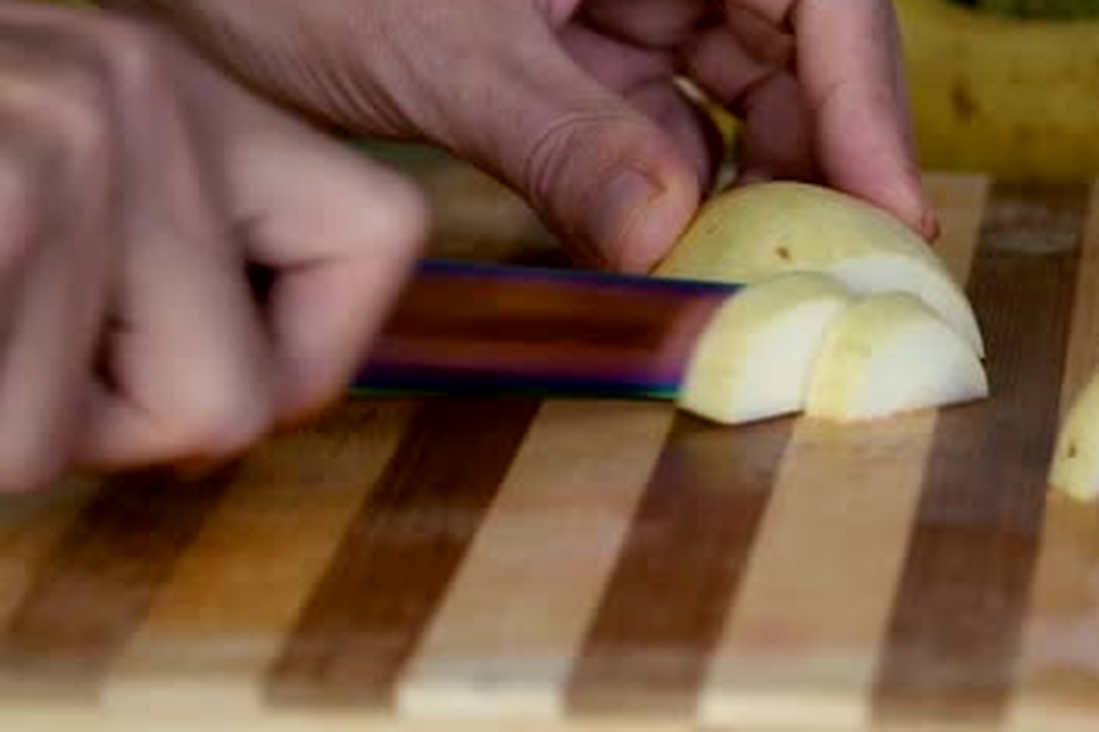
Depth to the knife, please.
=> Approximately 76.9cm
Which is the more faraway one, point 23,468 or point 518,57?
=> Point 518,57
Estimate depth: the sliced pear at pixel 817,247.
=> Approximately 78.1cm
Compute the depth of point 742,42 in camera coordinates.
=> Approximately 88.6cm
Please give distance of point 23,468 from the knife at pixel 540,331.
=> Approximately 13.4cm
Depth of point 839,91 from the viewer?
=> Approximately 82.9cm
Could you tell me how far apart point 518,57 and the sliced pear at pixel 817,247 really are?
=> Approximately 7.6cm
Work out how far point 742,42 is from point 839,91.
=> Approximately 6.2cm
